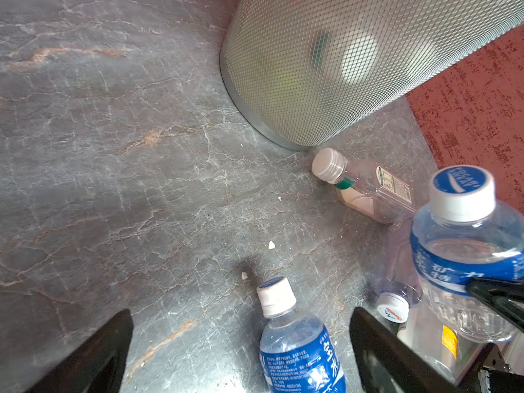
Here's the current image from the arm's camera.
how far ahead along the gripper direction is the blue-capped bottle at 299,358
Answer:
3.5cm.
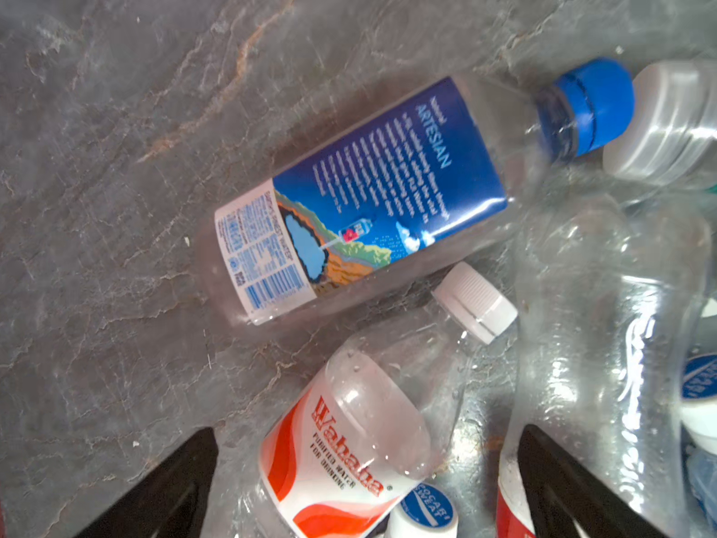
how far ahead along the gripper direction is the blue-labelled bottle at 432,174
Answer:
4.5cm.
